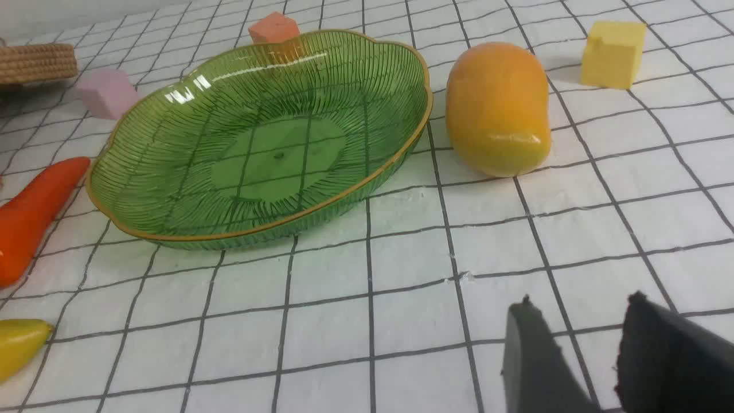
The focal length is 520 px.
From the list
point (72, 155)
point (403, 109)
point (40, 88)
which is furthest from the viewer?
point (40, 88)

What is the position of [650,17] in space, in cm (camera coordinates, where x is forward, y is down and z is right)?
(43.3, -16.5, 22.6)

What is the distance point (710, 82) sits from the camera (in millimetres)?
357

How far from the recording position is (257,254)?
325 mm

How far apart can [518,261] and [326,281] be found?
10.7cm

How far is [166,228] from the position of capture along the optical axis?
1.161 feet

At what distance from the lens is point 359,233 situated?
0.32 meters

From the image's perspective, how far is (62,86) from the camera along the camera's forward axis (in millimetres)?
587

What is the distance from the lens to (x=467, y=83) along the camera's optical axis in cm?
32.4

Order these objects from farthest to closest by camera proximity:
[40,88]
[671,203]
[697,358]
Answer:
[40,88], [671,203], [697,358]

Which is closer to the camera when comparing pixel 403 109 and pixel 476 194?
pixel 476 194

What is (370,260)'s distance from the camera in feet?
0.99

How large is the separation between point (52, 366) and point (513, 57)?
0.33m

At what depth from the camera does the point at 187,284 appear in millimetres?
319

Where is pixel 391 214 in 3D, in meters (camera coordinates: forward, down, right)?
(0.326, -0.001, 0.008)

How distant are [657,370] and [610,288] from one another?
0.565 ft

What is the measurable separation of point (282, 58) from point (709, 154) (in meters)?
0.33

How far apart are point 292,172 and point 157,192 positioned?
103 millimetres

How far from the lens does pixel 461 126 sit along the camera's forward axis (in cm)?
31.3

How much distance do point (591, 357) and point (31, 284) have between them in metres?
0.35

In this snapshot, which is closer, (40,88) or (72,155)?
(72,155)

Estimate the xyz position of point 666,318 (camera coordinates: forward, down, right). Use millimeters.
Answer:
(98, 19, 54)

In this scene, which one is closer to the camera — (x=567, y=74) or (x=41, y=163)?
(x=567, y=74)
